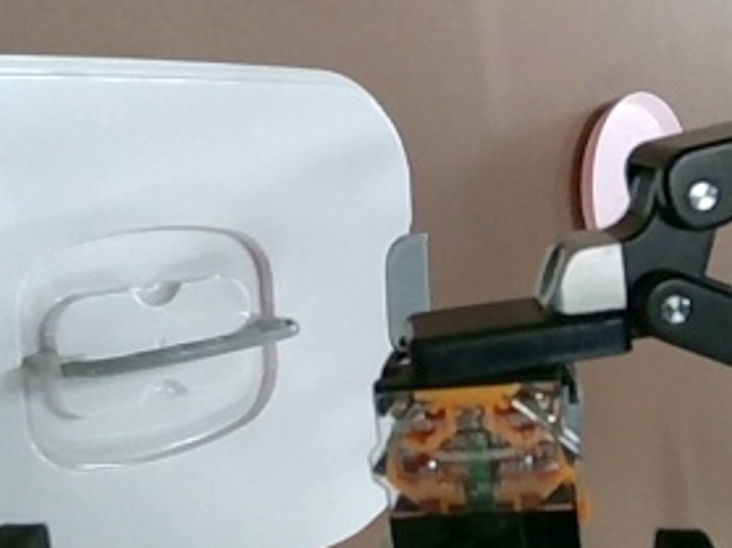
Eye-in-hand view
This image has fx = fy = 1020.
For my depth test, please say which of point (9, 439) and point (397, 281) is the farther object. Point (397, 281) is farther.
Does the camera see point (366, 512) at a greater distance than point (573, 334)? yes
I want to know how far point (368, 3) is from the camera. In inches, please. 28.5 in from the camera.
